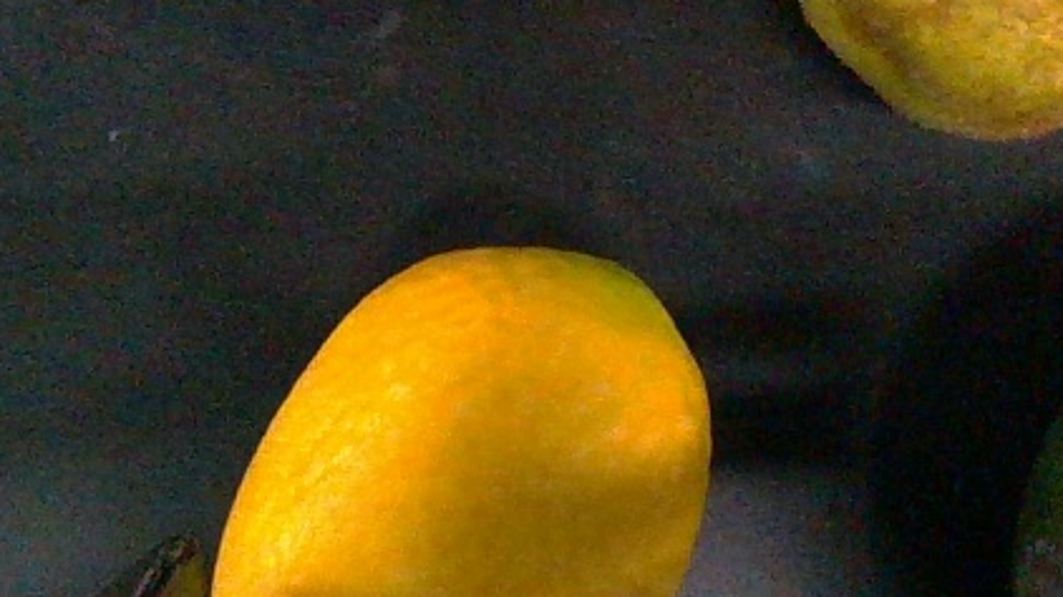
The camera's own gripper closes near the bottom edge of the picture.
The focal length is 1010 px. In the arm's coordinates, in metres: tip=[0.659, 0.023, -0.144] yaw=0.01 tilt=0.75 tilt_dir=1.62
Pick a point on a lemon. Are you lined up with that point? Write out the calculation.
Lemon: pixel (457, 540)
Going straight down, the gripper lands at: (594, 577)
Offset right in the image ≈ -0.015 m
Offset up in the image ≈ 0.004 m
Image right, in the arm's axes = (cos(yaw), sin(yaw)) = (cos(0.01), sin(0.01)) = (1.000, 0.010)
Image up, in the arm's axes = (-sin(yaw), cos(yaw)) = (-0.010, 1.000)
Move = offset right × image right + offset up × image up = -0.015 × (1.000, 0.010) + 0.004 × (-0.010, 1.000) = (-0.015, 0.004) m
Target = tip + move = (0.659, 0.023) + (-0.015, 0.004) = (0.644, 0.027) m
Length of the move = √((-0.015)² + 0.004²) = 0.016 m
Lined up (within 0.02 m)? 0.016 < 0.02, so yes
